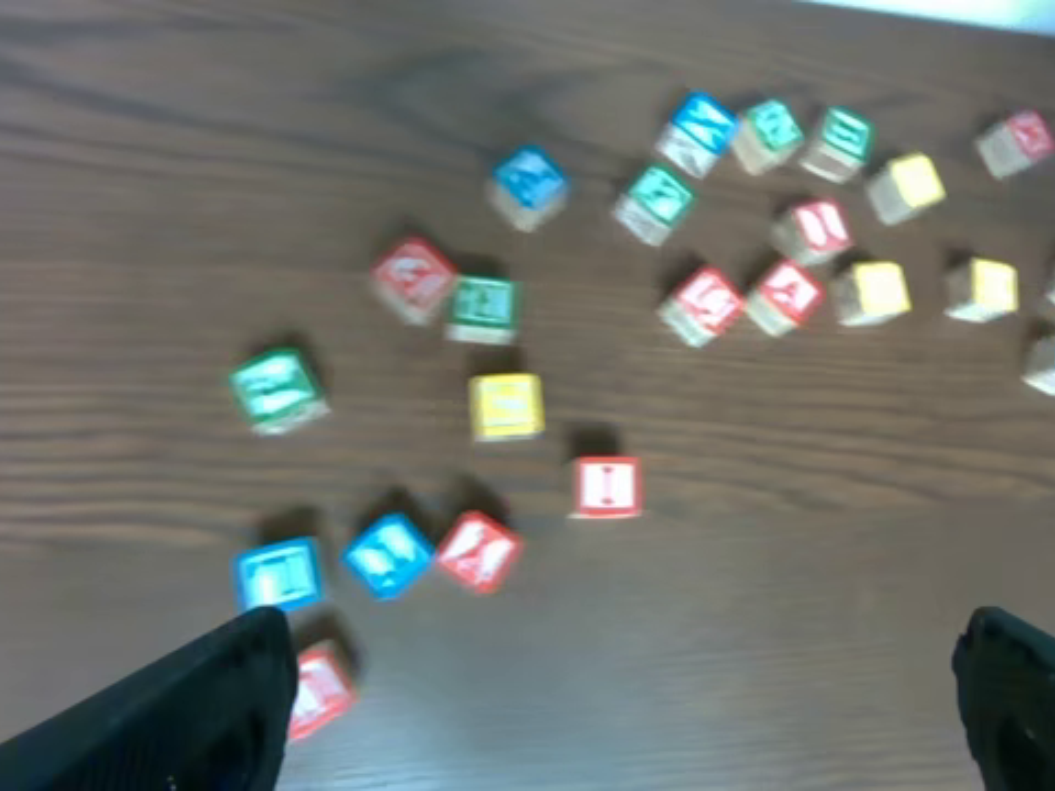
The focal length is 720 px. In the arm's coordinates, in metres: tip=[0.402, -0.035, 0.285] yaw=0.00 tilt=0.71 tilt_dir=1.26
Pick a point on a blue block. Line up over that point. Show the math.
Blue block: at (275, 570)
Spot straight below the gripper: (474, 578)
Error right in the image ≈ -0.090 m
Error up in the image ≈ 0.003 m
Image right, in the arm's axes = (cos(yaw), sin(yaw)) = (cos(0.00), sin(0.00)) = (1.000, 0.000)
Image up, in the arm's axes = (-sin(yaw), cos(yaw)) = (0.000, 1.000)
Move = error right × image right + error up × image up = -0.090 × (1.000, 0.000) + 0.003 × (0.000, 1.000) = (-0.090, 0.003) m
Goal = tip + move = (0.402, -0.035) + (-0.090, 0.003) = (0.312, -0.032) m
Length of the move = √((-0.090)² + 0.003²) = 0.090 m
Already lined up (within 0.02 m)? 0.090 ≥ 0.02, so no
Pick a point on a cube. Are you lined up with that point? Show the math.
Cube: at (524, 185)
Spot straight below the gripper: (474, 578)
Error right in the image ≈ 0.015 m
Error up in the image ≈ 0.208 m
Image right, in the arm's axes = (cos(yaw), sin(yaw)) = (cos(0.00), sin(0.00)) = (1.000, 0.000)
Image up, in the arm's axes = (-sin(yaw), cos(yaw)) = (0.000, 1.000)
Move = error right × image right + error up × image up = 0.015 × (1.000, 0.000) + 0.208 × (0.000, 1.000) = (0.015, 0.208) m
Goal = tip + move = (0.402, -0.035) + (0.015, 0.208) = (0.417, 0.173) m
Length of the move = √(0.015² + 0.208²) = 0.209 m
Lined up (within 0.02 m)? 0.209 ≥ 0.02, so no
